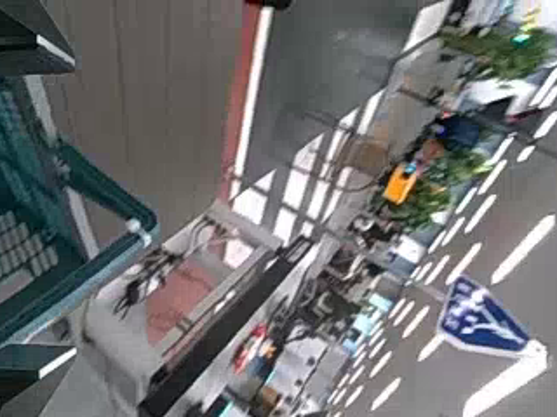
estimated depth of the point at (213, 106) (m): 0.71
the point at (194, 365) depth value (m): 1.42
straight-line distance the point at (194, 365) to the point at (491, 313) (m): 1.52
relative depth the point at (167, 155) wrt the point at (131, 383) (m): -0.86
